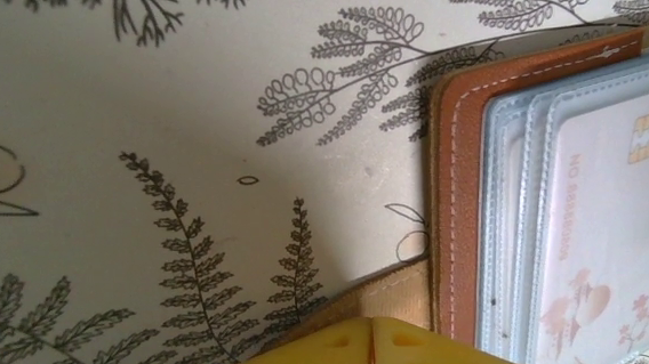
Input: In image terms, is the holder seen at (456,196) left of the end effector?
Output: no
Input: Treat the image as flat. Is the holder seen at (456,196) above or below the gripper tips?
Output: The holder seen at (456,196) appears above the gripper tips in the image.
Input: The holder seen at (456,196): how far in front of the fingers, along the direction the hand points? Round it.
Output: The holder seen at (456,196): 1 cm.
